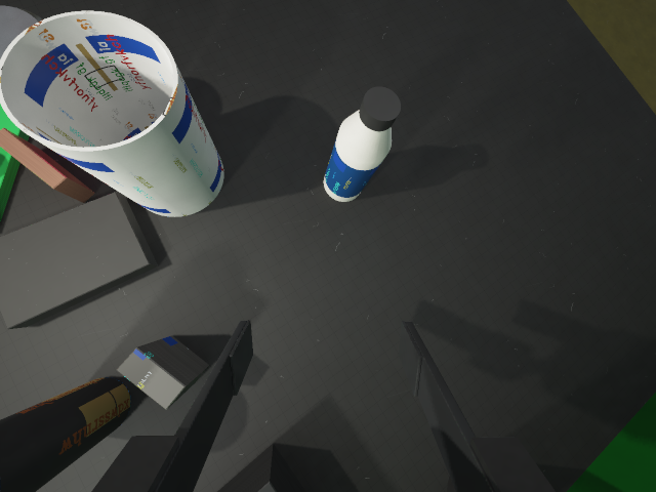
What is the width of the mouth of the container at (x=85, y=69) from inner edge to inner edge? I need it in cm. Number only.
10.2

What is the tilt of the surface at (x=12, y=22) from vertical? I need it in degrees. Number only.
90

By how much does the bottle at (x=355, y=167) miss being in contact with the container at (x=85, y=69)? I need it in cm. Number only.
12.2

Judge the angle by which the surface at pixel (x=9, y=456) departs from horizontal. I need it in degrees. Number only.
90

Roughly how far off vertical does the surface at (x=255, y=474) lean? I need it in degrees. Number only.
0

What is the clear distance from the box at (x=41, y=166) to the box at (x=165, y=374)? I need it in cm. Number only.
17.7

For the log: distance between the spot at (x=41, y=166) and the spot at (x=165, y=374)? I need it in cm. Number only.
23.6

